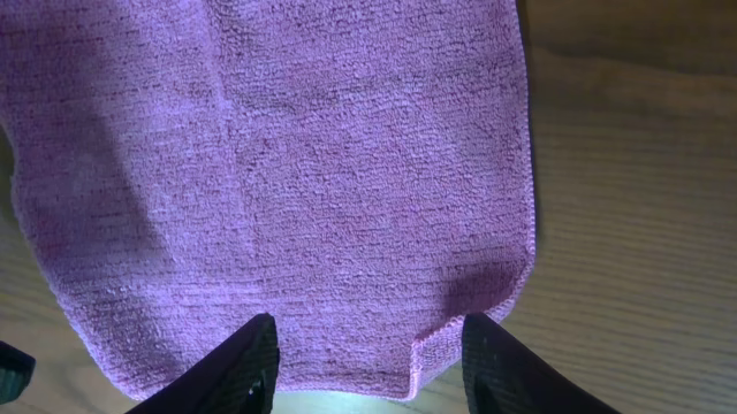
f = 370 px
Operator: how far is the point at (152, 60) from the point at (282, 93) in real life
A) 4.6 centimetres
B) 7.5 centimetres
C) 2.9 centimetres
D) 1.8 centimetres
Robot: B
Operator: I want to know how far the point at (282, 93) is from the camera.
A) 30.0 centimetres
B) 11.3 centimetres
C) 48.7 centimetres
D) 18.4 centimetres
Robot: D
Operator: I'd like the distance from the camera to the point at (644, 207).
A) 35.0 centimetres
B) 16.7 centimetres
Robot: B
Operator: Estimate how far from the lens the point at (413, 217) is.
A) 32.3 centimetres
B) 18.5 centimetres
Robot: B
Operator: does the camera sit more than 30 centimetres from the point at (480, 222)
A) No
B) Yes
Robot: A
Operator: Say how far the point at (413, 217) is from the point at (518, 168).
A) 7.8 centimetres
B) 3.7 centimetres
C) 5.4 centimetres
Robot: C
